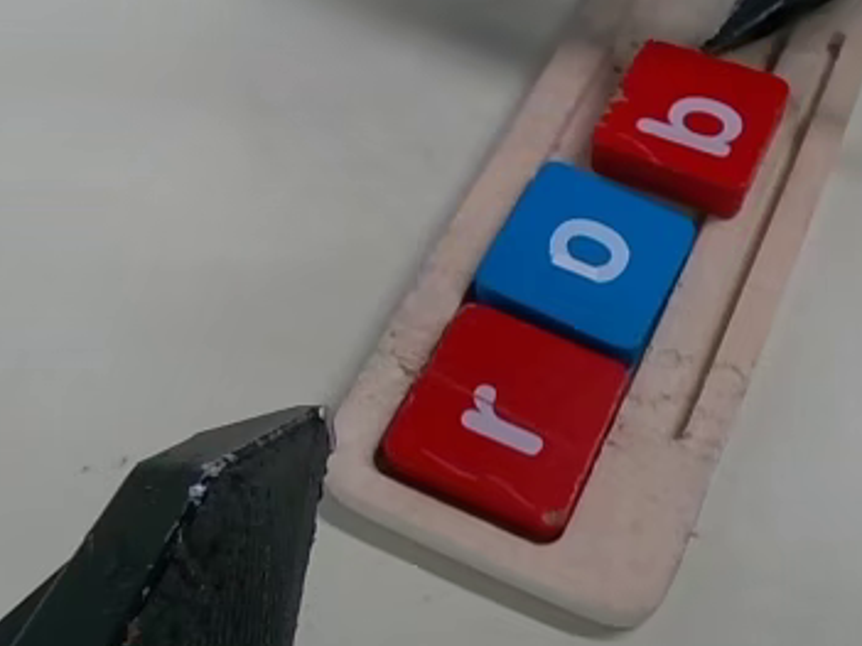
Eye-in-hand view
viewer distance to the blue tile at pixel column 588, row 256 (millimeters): 168
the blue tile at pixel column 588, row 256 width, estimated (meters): 0.03
